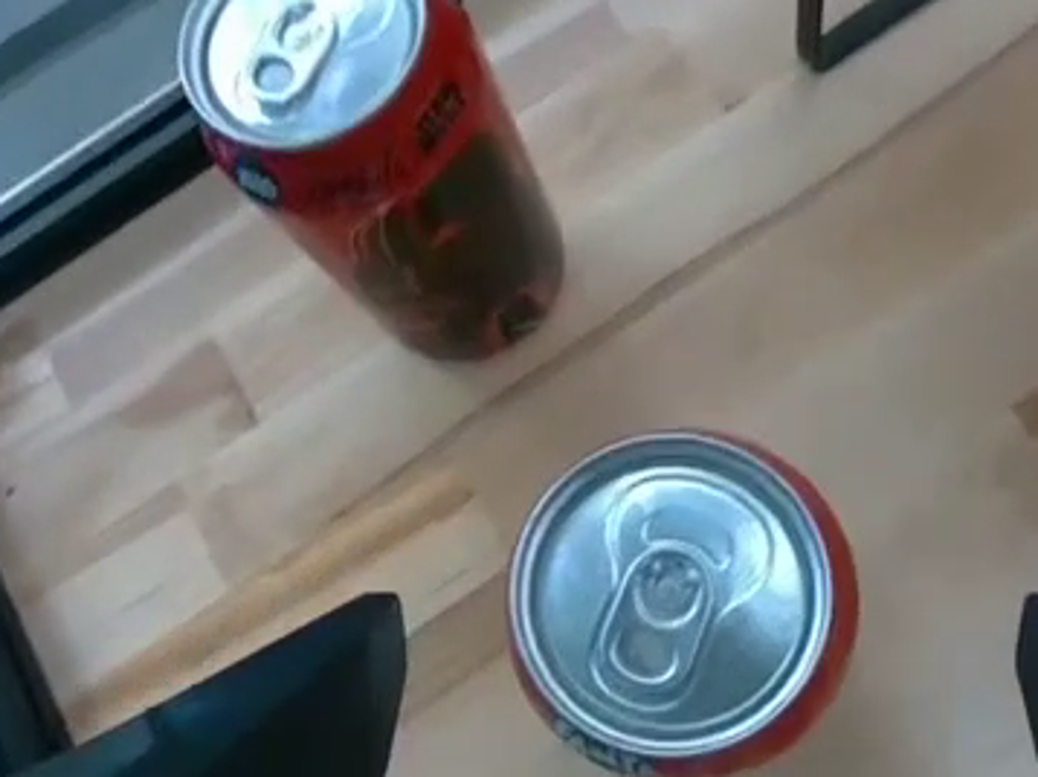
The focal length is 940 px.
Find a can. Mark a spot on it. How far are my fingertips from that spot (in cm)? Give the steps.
Where the fingertips would meet: at (704, 636), depth ≈ 11.0 cm
Can: at (360, 131), depth ≈ 18.8 cm
Ahead = object depth - fingertip depth = 18.8 - 11.0 = 7.8 cm
Right of the fingertips ≈ -6.2 cm
Down from the fingertips ≈ -8.8 cm
Straight-line distance = √(ahead² + right² + down²) = √(7.8² + (-6.2)² + (-8.8)²) = 13.3 cm
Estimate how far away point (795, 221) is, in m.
0.299
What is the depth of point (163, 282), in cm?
32.7
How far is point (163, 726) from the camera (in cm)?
7.1
